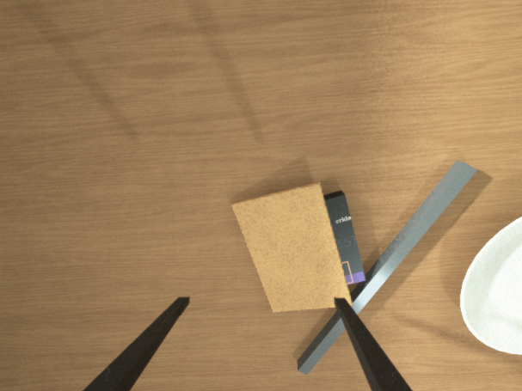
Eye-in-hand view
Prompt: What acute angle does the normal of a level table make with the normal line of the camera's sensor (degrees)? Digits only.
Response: 17

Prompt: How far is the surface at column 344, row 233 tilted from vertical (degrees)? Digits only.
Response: 90

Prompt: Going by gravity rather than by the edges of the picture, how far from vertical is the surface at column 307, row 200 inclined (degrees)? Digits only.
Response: 77

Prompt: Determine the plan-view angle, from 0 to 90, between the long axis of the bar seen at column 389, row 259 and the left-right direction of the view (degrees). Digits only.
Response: 61

